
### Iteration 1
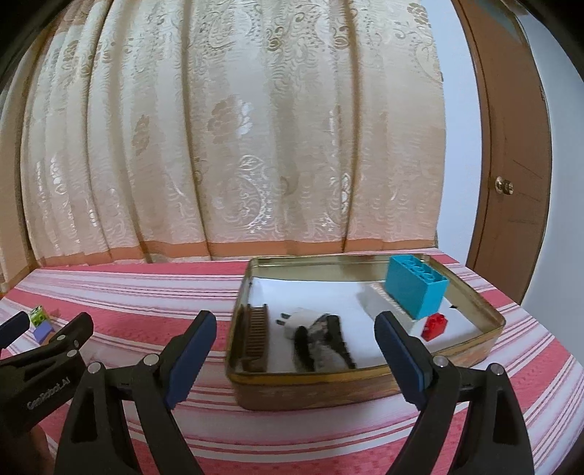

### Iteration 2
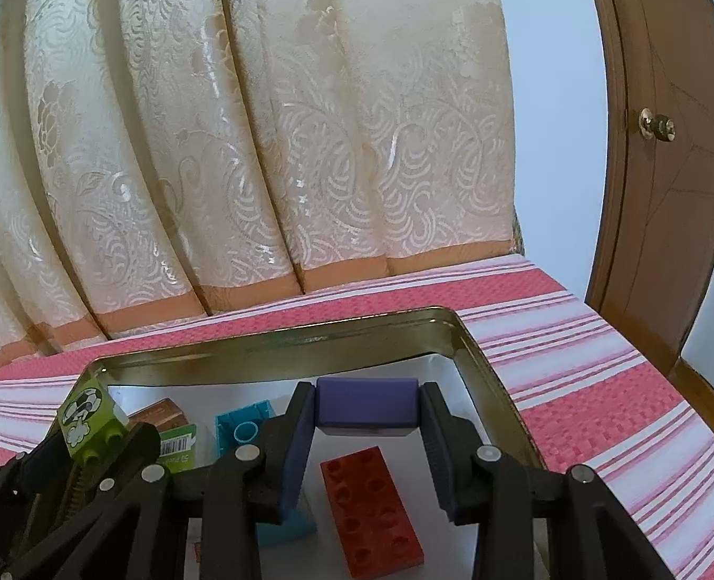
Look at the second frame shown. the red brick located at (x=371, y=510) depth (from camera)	0.119 meters
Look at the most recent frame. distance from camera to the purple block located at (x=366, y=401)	0.112 meters
